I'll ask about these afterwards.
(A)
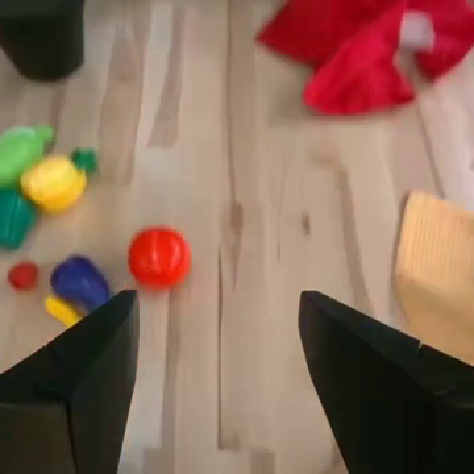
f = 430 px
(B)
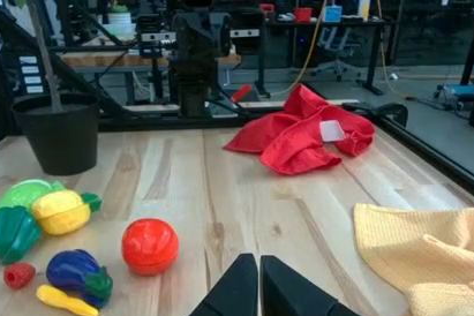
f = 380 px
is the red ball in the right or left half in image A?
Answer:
left
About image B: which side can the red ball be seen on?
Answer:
left
